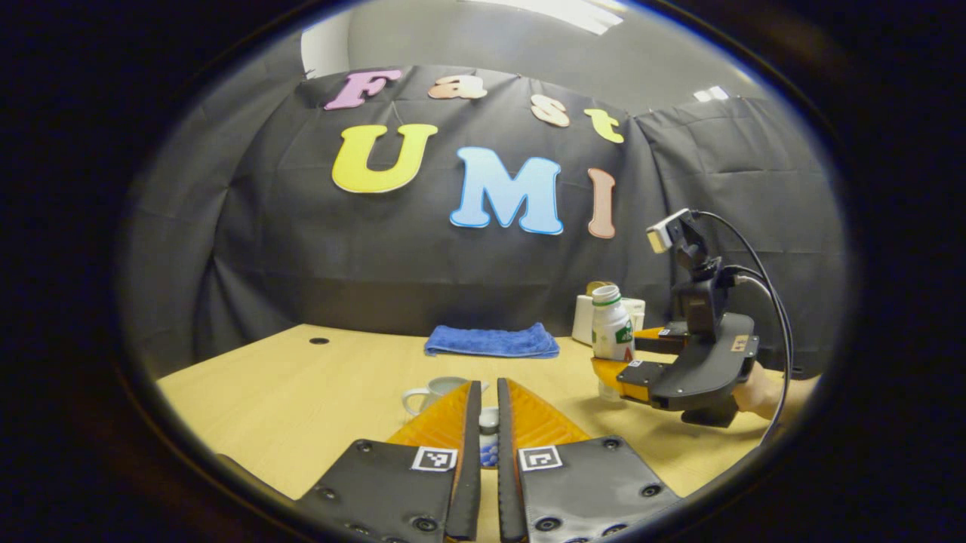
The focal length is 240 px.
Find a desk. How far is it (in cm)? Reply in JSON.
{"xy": [302, 392], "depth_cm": 28.8}
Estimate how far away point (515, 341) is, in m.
0.653
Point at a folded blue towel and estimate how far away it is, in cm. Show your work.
Pixel: (490, 341)
Opposite edges: (428, 340), (555, 340)
Size in the image = 555 - 428 = 127 px
True size ≈ 35.3 cm
Depth = focal length · true size / size in the image = 240 · 35.3 / 127 = 66.7 cm
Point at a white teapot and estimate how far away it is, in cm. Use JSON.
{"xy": [430, 391], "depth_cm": 28.2}
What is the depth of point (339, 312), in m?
0.670
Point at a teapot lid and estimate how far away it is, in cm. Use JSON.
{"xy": [489, 417], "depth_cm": 9.6}
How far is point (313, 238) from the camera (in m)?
0.614
